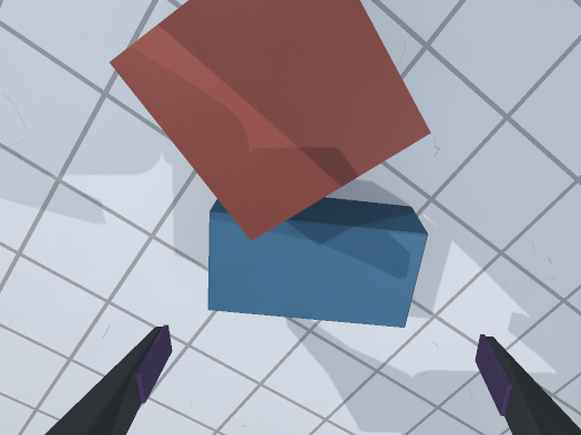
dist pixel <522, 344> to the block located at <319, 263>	0.127 metres
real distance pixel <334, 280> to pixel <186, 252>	0.072 metres
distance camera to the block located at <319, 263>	0.156 metres
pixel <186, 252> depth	0.191 metres
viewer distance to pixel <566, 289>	0.189 metres
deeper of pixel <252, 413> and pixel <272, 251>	Pixel <252, 413>
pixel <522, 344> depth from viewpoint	0.203 metres
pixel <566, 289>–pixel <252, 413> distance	0.176 metres
